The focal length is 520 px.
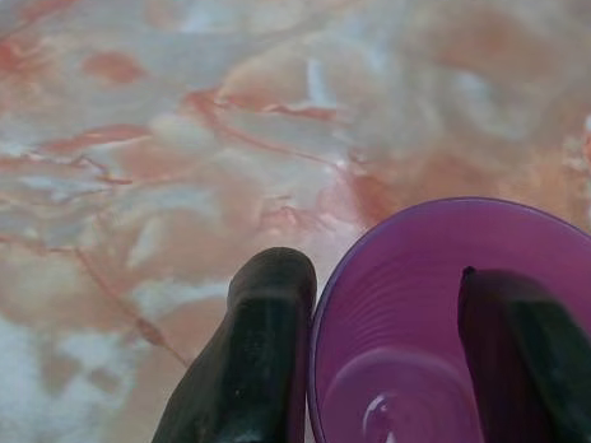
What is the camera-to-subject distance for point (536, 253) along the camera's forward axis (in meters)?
0.112

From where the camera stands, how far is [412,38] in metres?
0.263

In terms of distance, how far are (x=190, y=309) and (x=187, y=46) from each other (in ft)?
0.446

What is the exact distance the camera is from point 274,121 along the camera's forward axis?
23.1 centimetres

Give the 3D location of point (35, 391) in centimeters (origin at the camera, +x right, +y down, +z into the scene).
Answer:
(-8.3, 5.4, 17.0)

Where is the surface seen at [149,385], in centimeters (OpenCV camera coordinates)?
(-4.7, 5.3, 17.1)

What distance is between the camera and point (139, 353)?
17.7 cm

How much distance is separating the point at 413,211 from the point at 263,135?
0.125m

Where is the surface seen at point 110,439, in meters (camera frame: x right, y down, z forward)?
(-0.057, 0.068, 0.163)

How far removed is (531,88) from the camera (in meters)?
0.247

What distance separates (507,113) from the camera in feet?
0.780

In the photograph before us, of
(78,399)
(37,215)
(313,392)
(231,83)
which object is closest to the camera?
(313,392)

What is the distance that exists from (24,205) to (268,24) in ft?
0.468

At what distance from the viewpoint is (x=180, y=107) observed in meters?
0.234

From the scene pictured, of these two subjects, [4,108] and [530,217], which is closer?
[530,217]

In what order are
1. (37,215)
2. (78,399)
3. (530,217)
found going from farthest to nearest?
(37,215) > (78,399) > (530,217)

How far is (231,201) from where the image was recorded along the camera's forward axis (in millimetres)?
209

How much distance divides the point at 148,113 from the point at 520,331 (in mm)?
198

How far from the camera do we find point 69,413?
16.7 cm

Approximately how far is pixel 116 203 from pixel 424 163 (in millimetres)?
128

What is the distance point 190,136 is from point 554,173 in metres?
0.161

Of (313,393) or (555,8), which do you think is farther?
(555,8)

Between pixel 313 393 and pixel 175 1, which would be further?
pixel 175 1
